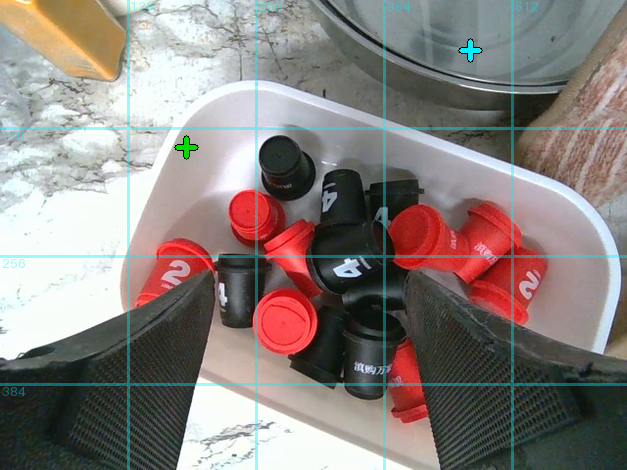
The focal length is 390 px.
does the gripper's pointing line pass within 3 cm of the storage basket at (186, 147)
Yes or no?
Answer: No.
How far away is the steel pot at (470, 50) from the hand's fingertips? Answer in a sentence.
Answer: Right now, the steel pot at (470, 50) is 22.6 cm from the gripper tips.
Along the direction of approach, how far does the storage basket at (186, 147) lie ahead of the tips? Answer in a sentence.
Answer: In the pointing direction, the distance still to close between the jaws and the storage basket at (186, 147) is 9.8 cm.
